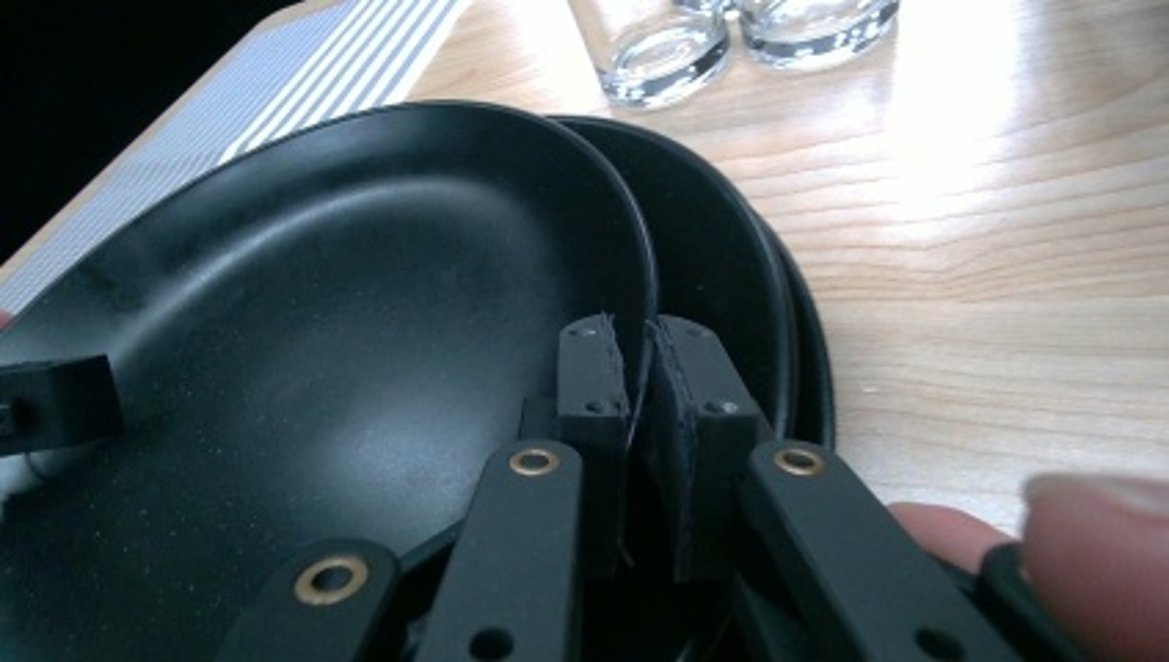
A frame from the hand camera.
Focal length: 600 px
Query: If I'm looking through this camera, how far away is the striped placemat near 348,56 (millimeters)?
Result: The depth of the striped placemat near 348,56 is 439mm.
